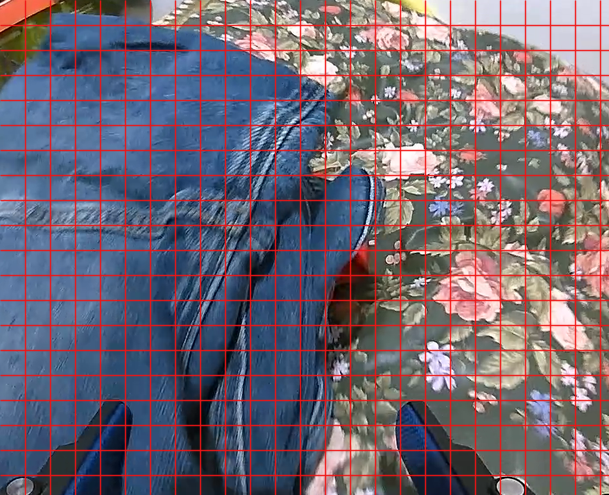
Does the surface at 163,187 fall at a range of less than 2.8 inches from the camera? no
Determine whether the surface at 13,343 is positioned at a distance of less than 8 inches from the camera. yes
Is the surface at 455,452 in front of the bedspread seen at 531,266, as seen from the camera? yes
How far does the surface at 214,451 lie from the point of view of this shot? 4.9 inches
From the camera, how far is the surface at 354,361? 8.0 inches
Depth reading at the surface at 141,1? 47.0 inches
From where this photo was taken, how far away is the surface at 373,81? 15.9 inches
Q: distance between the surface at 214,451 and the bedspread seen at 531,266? 8.8 inches
